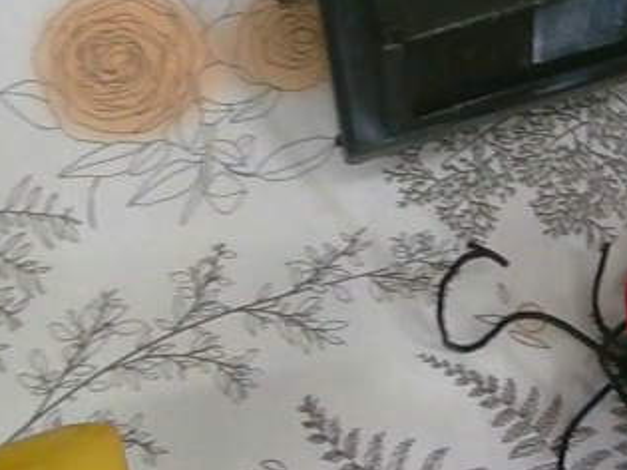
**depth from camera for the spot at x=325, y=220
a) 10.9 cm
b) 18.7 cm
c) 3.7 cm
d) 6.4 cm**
b) 18.7 cm

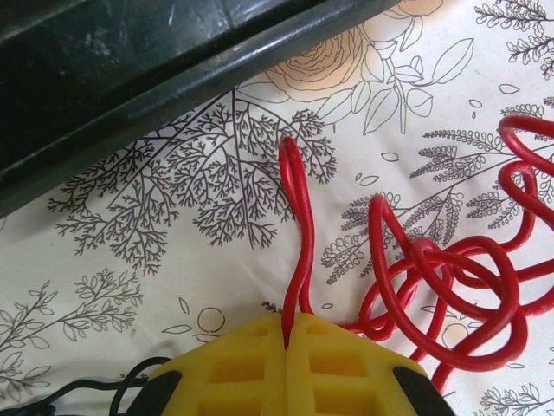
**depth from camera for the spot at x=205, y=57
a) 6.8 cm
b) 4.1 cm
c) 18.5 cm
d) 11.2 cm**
a) 6.8 cm

